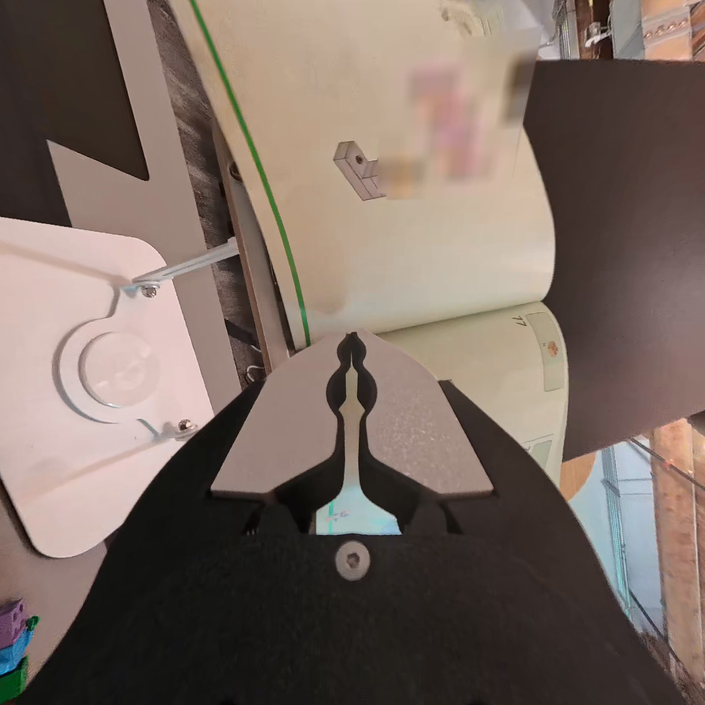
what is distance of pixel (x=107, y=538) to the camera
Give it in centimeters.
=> 22.1 centimeters.
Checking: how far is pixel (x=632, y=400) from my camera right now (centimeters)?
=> 23.7 centimeters.
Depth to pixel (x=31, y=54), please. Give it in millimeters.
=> 222 millimeters.
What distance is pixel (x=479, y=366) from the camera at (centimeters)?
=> 18.2 centimeters.
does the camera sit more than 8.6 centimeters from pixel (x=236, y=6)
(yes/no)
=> Yes.
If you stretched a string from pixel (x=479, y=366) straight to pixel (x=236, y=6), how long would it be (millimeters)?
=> 222 millimeters.
